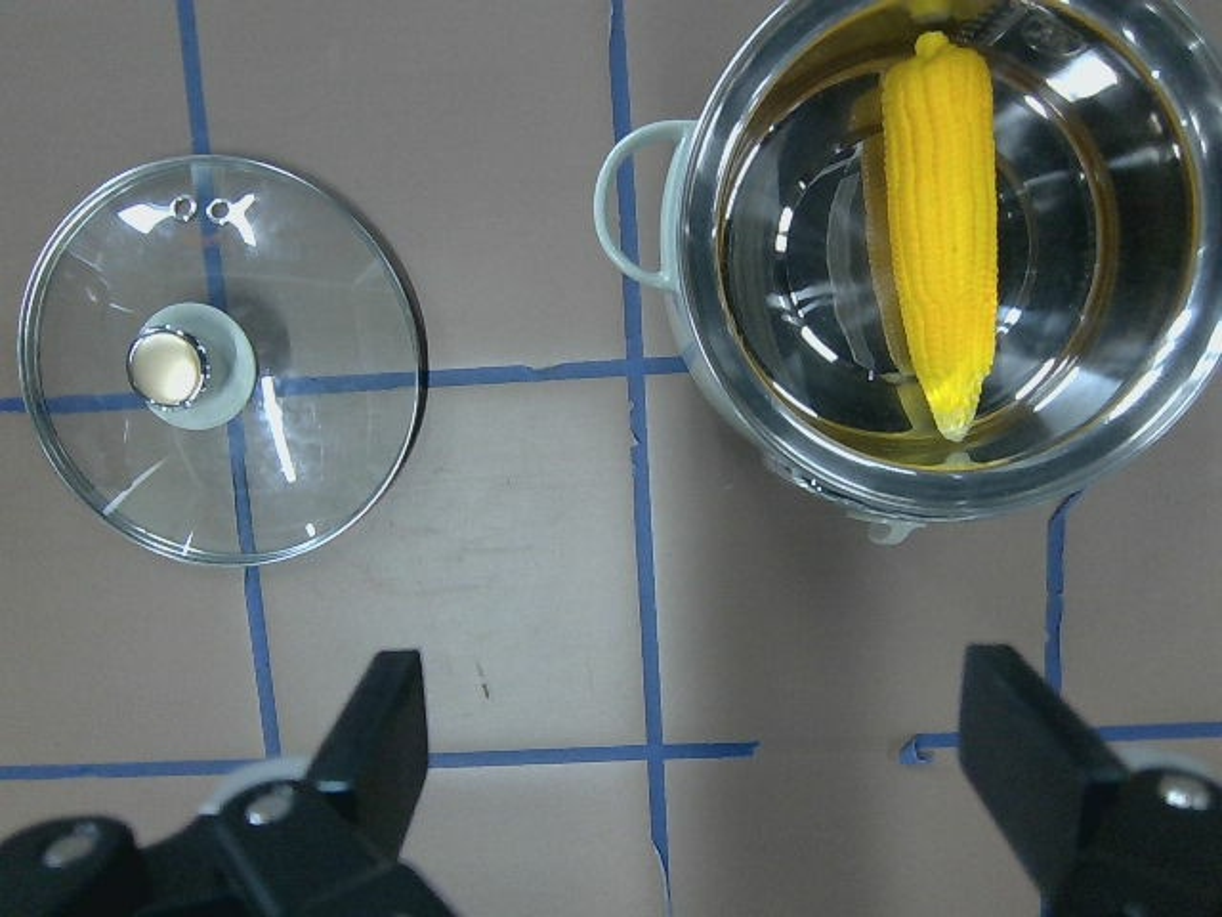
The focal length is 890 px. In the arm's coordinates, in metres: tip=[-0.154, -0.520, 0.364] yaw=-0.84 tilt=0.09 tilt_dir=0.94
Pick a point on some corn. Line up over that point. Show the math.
Corn: pixel (938, 211)
Spot straight below the gripper: (673, 449)
Gap right in the picture ≈ 0.118 m
Gap up in the picture ≈ 0.117 m
Picture right, in the arm's axes = (cos(yaw), sin(yaw)) = (cos(-0.84), sin(-0.84)) = (0.667, -0.745)
Picture up, in the arm's axes = (-sin(yaw), cos(yaw)) = (0.745, 0.667)
Move = gap right × picture right + gap up × picture up = 0.118 × (0.667, -0.745) + 0.117 × (0.745, 0.667) = (0.166, -0.010) m
New position = tip + move = (-0.154, -0.520) + (0.166, -0.010) = (0.012, -0.530) m
Distance to move = √(0.166² + (-0.010)²) = 0.166 m
Already lined up (within 0.02 m)? 0.166 ≥ 0.02, so no
